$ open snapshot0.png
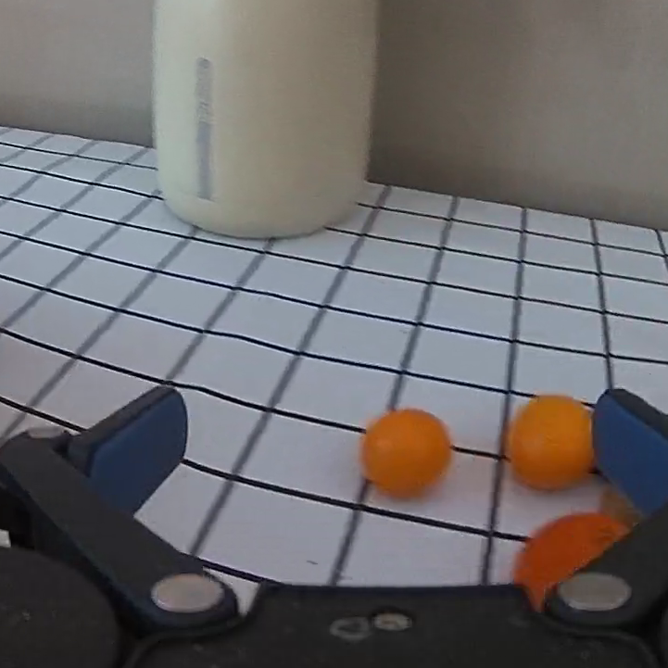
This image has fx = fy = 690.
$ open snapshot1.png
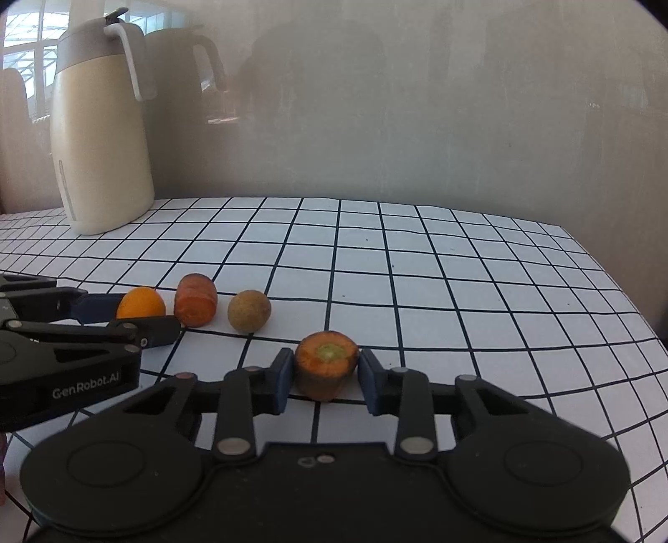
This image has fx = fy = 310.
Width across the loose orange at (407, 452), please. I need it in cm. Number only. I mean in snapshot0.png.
3.2
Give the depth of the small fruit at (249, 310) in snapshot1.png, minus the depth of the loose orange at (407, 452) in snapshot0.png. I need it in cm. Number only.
-4.7
